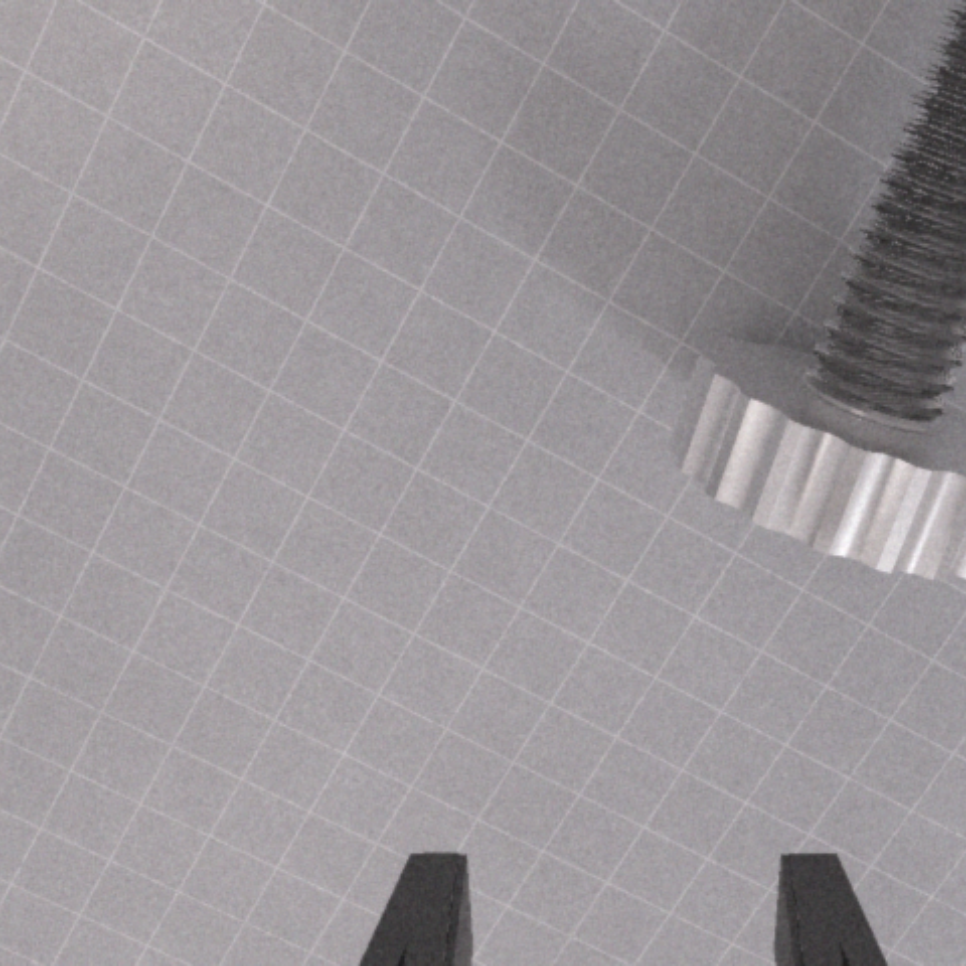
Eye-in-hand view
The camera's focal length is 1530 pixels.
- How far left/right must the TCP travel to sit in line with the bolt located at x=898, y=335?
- right: 4 centimeters
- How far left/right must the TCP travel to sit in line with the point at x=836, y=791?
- right: 3 centimeters
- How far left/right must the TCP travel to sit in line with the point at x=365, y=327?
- left: 4 centimeters
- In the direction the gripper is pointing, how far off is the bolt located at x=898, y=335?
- 8 centimeters
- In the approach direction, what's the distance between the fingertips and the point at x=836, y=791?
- 10 centimeters
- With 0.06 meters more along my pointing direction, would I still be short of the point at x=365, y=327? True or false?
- true
